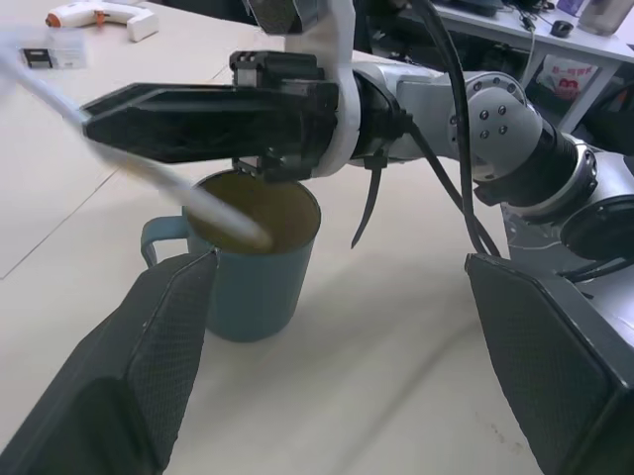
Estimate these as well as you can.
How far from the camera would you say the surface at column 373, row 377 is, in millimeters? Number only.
253
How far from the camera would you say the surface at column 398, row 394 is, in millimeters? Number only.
247
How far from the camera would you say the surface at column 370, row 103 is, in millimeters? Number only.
194
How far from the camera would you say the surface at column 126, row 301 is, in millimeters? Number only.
70
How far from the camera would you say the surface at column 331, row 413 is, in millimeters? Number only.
233
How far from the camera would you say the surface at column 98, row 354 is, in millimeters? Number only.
60
